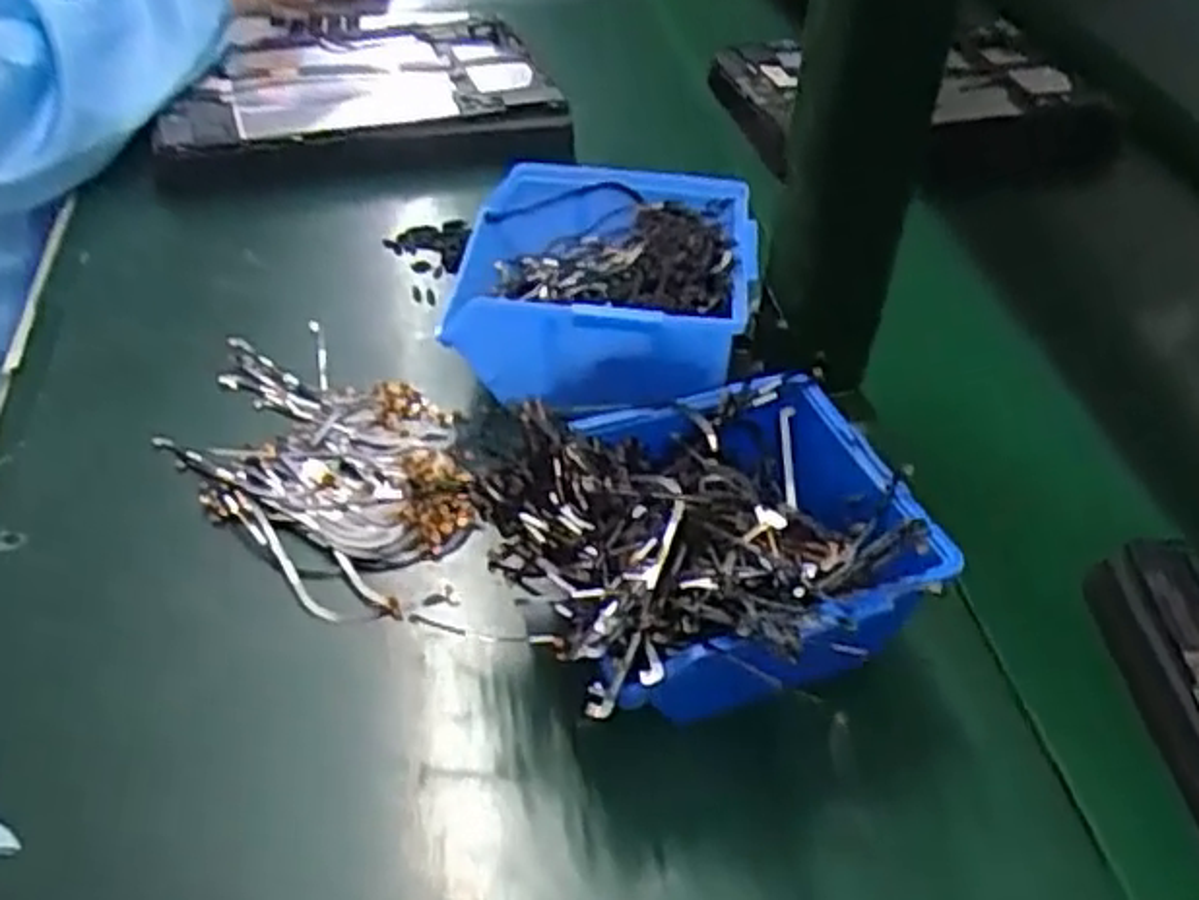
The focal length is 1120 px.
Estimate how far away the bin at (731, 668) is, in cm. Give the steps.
Opposite edges: (570, 424), (963, 566)
Physical size ≈ 14.9 cm
Size in pixels = √((963 - 570)² + (566 - 424)²) = 418 px
Distance = focal length × physical size / size in pixels = 1120 × 14.9 / 418 = 39.9 cm
